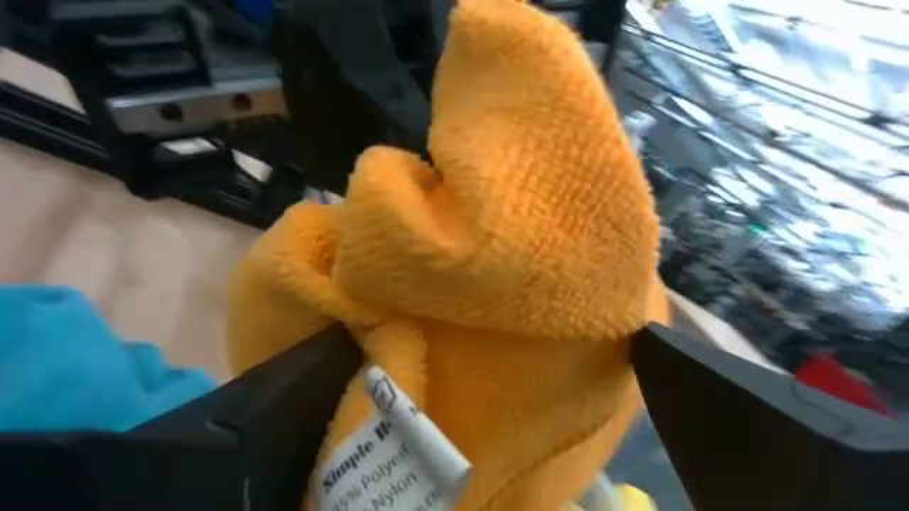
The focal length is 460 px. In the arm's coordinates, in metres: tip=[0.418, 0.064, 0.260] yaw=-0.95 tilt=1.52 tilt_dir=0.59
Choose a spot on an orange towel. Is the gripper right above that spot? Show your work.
Orange towel: pixel (477, 261)
Going straight down, the gripper lands at: (502, 335)
Error right in the picture ≈ -0.020 m
Error up in the picture ≈ -0.015 m, after correcting for the viewing angle (in raw pixels, the point is above the landing spot)
Picture right, in the arm's axes = (cos(yaw), sin(yaw)) = (cos(-0.95), sin(-0.95)) = (0.582, -0.813)
Picture up, in the arm's axes = (-sin(yaw), cos(yaw)) = (0.813, 0.582)
Move = error right · picture right + error up · picture up = -0.020 · (0.582, -0.813) + (-0.015) · (0.813, 0.582) = (-0.024, 0.008) m
New position = tip + move = (0.418, 0.064) + (-0.024, 0.008) = (0.394, 0.072) m
Distance to move = √((-0.024)² + 0.008²) = 0.025 m
Lined up (within 0.02 m)? 0.025 ≥ 0.02, so no
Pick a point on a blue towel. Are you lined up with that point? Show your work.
Blue towel: pixel (87, 381)
Going straight down, the gripper lands at: (502, 335)
Error right in the picture ≈ -0.130 m
Error up in the picture ≈ 0.111 m, after correcting for the viewing angle (in raw pixels, the point is below the landing spot)
Picture right, in the arm's axes = (cos(yaw), sin(yaw)) = (cos(-0.95), sin(-0.95)) = (0.582, -0.813)
Picture up, in the arm's axes = (-sin(yaw), cos(yaw)) = (0.813, 0.582)
Move = error right · picture right + error up · picture up = -0.130 · (0.582, -0.813) + 0.111 · (0.813, 0.582) = (0.015, 0.170) m
New position = tip + move = (0.418, 0.064) + (0.015, 0.170) = (0.433, 0.234) m
Distance to move = √(0.015² + 0.170²) = 0.171 m
Lined up (within 0.02 m)? 0.171 ≥ 0.02, so no
